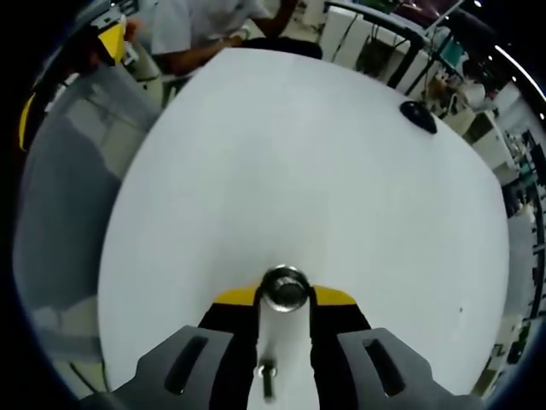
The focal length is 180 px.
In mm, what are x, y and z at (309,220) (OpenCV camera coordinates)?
(31, 13, 185)

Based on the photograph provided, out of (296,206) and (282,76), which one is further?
(282,76)

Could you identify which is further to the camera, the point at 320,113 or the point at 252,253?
the point at 320,113

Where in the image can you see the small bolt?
(269, 374)

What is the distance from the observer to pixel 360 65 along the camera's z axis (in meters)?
1.35

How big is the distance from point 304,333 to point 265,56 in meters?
0.47

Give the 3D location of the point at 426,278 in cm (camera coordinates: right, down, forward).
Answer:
(20.5, 9.8, 17.4)

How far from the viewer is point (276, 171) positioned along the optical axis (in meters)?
0.20

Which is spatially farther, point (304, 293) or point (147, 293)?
point (147, 293)

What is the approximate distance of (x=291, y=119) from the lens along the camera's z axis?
8.93 inches

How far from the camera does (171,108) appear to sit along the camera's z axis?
22.1 cm

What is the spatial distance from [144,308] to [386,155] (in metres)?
0.38

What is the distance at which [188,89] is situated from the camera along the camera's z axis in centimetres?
23.8

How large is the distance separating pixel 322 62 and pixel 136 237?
1.528 ft

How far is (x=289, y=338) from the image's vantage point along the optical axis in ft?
0.48

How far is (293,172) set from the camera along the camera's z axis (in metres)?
0.20

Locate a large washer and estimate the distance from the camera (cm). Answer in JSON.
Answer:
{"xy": [286, 289], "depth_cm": 10.4}

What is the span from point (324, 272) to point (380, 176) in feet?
0.48

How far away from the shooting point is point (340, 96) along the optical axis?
0.26m
